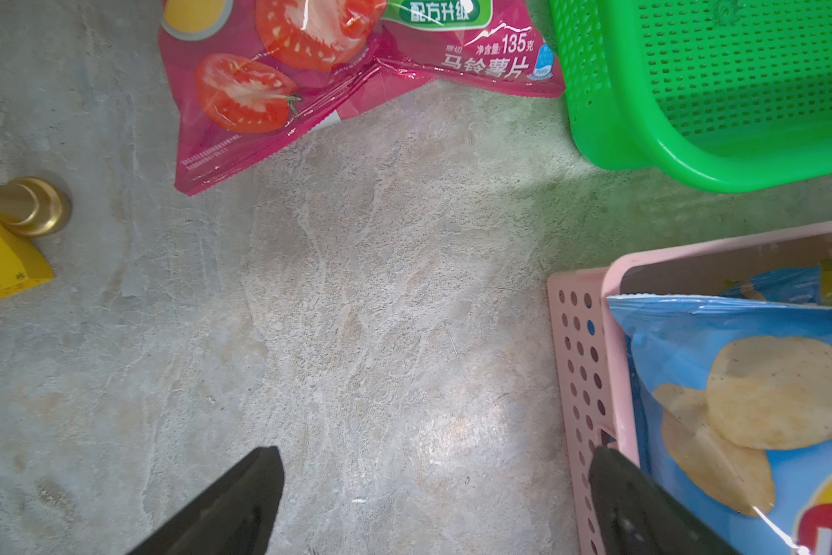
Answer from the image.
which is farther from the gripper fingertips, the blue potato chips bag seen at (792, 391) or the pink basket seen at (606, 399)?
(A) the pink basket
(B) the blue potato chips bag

B

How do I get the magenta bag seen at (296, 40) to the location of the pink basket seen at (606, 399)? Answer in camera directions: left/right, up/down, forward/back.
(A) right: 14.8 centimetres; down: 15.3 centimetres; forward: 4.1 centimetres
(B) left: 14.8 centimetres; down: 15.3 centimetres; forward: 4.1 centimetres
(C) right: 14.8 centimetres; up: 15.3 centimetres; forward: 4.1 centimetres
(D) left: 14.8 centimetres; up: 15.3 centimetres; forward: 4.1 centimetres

A

